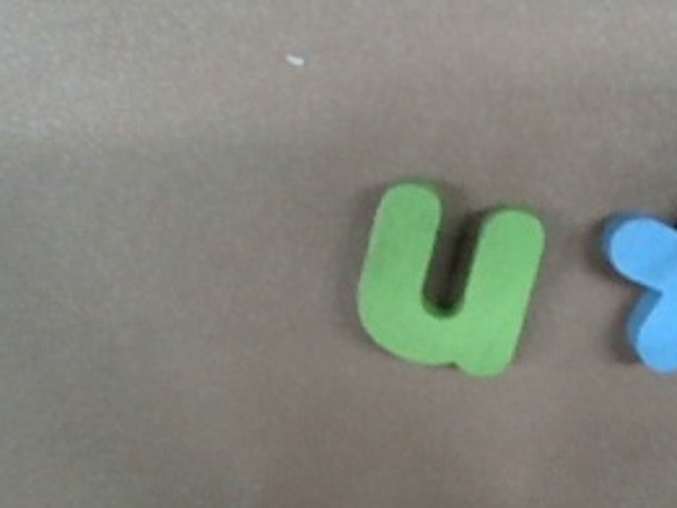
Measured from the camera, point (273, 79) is 14.2 centimetres away.
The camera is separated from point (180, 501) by 15.5 centimetres.
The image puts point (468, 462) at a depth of 14.8 centimetres.
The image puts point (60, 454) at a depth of 15.6 centimetres.
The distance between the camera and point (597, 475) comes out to 14.6 centimetres.
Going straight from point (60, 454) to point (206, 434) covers 2.3 centimetres.
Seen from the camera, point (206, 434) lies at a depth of 15.3 centimetres.
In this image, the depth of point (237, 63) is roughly 14.3 centimetres.
